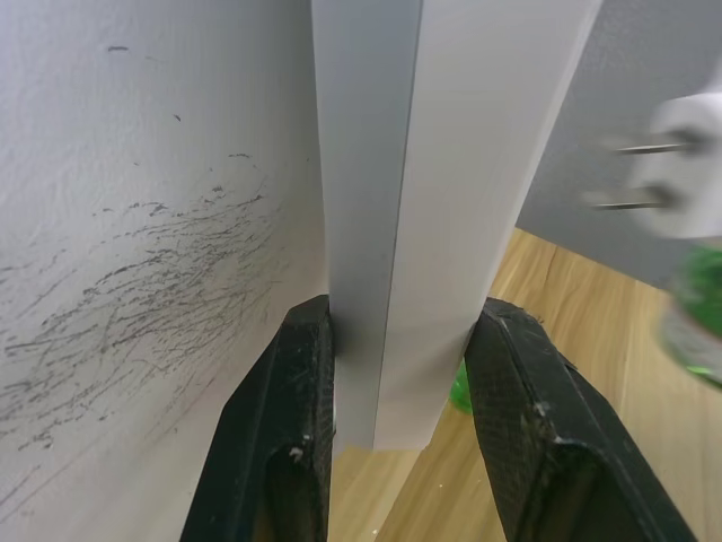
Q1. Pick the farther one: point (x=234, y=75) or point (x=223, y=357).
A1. point (x=223, y=357)

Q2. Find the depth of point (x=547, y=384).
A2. 2.5 in

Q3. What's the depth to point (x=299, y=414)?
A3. 2.4 in

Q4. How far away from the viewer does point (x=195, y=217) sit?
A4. 3.2 in

